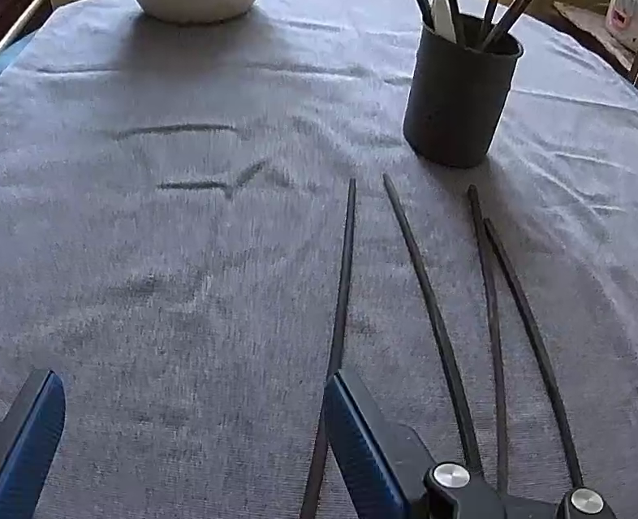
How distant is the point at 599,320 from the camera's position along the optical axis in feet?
1.00

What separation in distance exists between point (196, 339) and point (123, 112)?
9.15 inches

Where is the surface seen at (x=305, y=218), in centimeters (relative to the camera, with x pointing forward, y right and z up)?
(32.7, -0.9, 2.6)

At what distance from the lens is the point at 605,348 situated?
0.29m

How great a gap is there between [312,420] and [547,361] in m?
0.15

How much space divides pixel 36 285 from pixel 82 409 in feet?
0.29

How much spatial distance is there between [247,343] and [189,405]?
0.05 metres

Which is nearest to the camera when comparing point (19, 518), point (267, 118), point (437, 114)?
point (19, 518)

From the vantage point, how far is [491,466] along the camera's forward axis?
233 millimetres

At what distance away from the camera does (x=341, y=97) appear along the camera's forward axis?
434 millimetres

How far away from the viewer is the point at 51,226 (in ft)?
0.96

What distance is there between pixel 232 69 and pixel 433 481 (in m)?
0.44

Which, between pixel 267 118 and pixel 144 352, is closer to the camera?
pixel 144 352

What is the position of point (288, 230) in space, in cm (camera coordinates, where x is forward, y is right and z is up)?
(31.8, -1.9, 1.8)

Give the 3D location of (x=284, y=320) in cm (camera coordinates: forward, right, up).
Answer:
(27.3, -1.9, -3.3)

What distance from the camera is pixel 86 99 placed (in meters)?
0.39

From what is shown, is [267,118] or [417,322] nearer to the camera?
[417,322]

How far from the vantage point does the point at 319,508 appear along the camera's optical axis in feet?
0.69

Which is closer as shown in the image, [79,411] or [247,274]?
[79,411]

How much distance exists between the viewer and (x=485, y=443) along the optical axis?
241 mm

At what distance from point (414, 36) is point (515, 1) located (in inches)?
9.40

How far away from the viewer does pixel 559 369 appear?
0.907 ft

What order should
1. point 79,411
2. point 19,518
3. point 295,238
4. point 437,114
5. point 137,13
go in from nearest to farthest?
point 19,518 → point 79,411 → point 295,238 → point 437,114 → point 137,13
